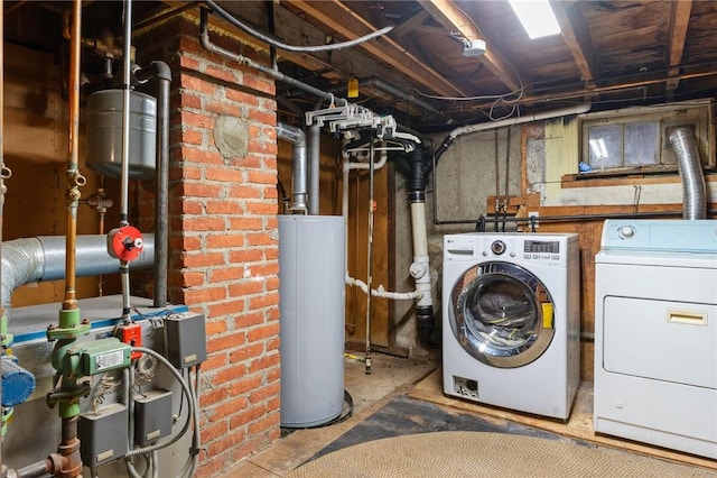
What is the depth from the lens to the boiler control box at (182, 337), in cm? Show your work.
Opposite edges: (185, 311), (185, 368)
True size across the line of sight ≈ 18.7 cm
Size in the image = 368 − 311 = 57 px
Focal length ≈ 430 px
Depth = focal length × true size ÷ size in the image = 430 × 18.7 ÷ 57 = 141.1 cm
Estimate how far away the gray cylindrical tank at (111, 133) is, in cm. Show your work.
Opposite edges: (118, 89), (118, 178)
True size across the line of sight ≈ 29.1 cm
Size in the image = 178 − 89 = 89 px
Depth = focal length × true size ÷ size in the image = 430 × 29.1 ÷ 89 = 140.6 cm
